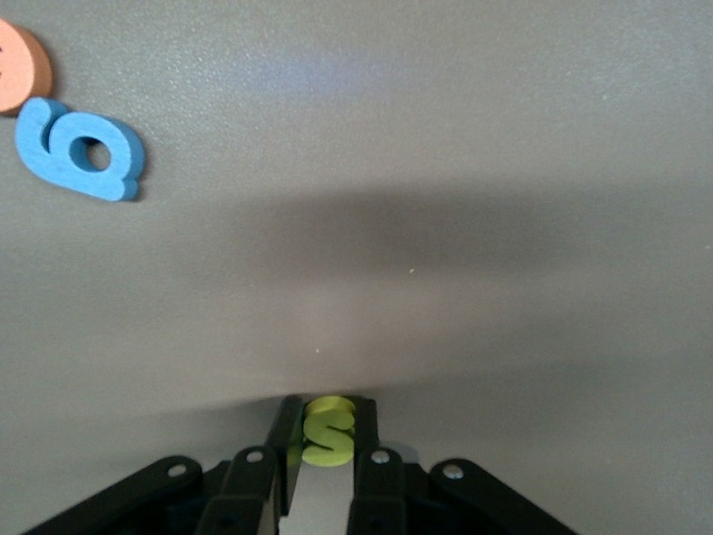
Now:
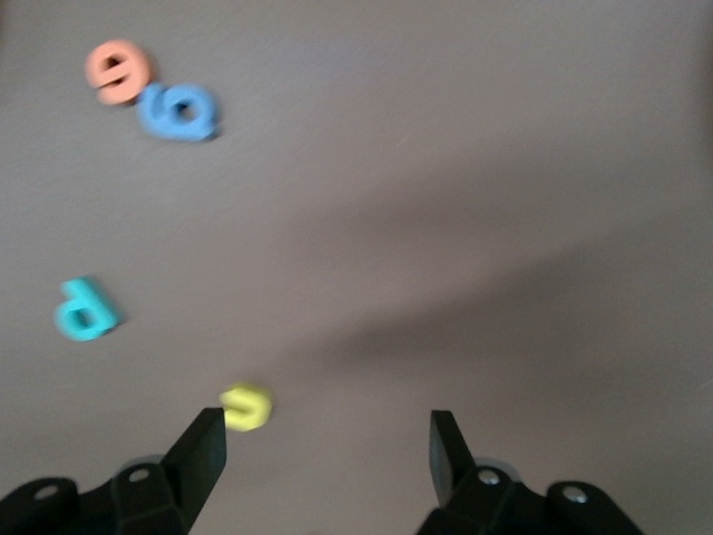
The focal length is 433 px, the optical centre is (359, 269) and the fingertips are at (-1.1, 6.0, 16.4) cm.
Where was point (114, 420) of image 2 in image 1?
out of view
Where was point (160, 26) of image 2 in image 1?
[79, 11]
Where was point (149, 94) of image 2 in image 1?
[39, 112]
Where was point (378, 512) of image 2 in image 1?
out of view
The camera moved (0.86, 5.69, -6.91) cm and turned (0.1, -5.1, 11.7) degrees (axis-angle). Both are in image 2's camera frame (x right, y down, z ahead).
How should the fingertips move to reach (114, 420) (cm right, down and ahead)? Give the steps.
Same point in image 1: out of view, so can't triangulate
Depth by eye ≈ 25.1 cm
Right of the camera ≈ -14.4 cm
Down from the camera ≈ 8.9 cm
From the fingertips = (right, down, depth) − fingertips = (-14.4, 8.9, 25.1) − (-1.1, 6.0, 16.4) = (-13.3, 2.9, 8.7) cm
Would the fingertips close on that exact spot? no
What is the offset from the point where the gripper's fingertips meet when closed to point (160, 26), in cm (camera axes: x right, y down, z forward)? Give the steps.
Same point in image 1: (79, 11)
Lens distortion: small
Corrected for the turn = (79, 11) rotated by (-0.1, 5.1, -11.7) degrees = (88, 81)
Parallax in x = 88 − 160 = -72 px
Pixels from centre = 88 − 359 = -271 px
Depth = (focal length × move right − pixels from centre × move ahead) ÷ parallax = (433 × 0.86 − (-271) × (-6.91)) ÷ (-72) = (372.38 − 1872.61) ÷ (-72) = -1500.23 ÷ (-72) = 20.8 cm
Right of the camera ≈ -9.7 cm
Down from the camera ≈ -11.8 cm
From the fingertips = (right, down, depth) − fingertips = (-9.7, -11.8, 20.8) − (-1.1, 6.0, 16.4) = (-8.6, -17.8, 4.4) cm
Would the fingertips close on that exact spot? no
